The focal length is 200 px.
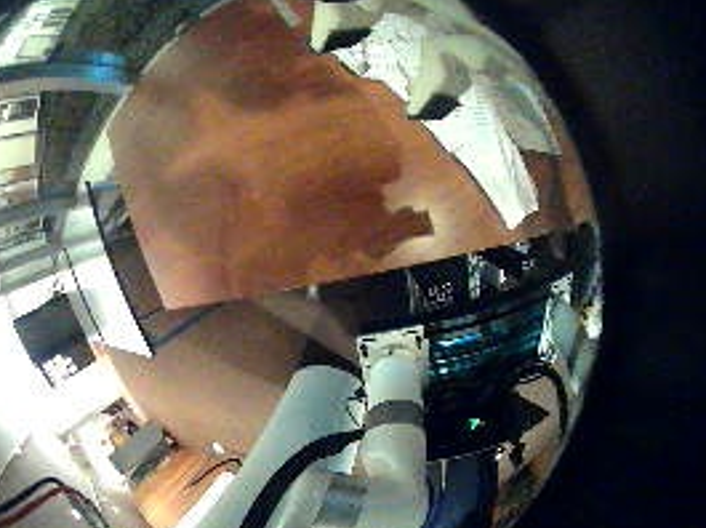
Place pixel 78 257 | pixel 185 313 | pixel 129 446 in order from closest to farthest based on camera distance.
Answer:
pixel 78 257, pixel 185 313, pixel 129 446

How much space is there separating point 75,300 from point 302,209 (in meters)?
1.909

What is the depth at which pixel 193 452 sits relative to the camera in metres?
2.522

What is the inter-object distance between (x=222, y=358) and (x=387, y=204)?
183.5cm

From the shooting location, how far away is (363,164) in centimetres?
27.3

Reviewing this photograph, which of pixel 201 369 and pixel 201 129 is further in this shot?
pixel 201 369

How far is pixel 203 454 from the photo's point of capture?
7.941ft

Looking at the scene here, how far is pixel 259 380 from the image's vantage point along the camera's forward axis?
140.3 centimetres

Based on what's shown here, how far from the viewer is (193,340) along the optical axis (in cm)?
135.7

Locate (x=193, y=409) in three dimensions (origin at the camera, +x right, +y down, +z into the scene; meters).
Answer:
(-2.054, 2.204, 1.785)

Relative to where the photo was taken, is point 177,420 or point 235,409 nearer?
point 235,409

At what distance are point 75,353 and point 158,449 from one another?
11.654 ft

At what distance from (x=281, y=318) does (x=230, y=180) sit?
1.082m

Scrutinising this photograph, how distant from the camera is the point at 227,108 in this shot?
0.790ft

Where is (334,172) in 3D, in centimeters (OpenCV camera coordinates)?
(-1.7, -12.7, 27.6)

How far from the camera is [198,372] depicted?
1.494 metres

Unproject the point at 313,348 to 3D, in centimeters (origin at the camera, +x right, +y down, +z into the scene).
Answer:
(-22.2, 53.6, 122.2)

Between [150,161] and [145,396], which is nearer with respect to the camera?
[150,161]

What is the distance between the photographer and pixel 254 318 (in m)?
1.222

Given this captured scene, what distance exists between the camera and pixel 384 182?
27.9 centimetres

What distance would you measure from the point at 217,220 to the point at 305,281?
0.194 metres

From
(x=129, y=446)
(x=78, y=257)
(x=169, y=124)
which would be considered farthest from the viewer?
(x=129, y=446)

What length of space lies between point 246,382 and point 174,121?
1.926 meters
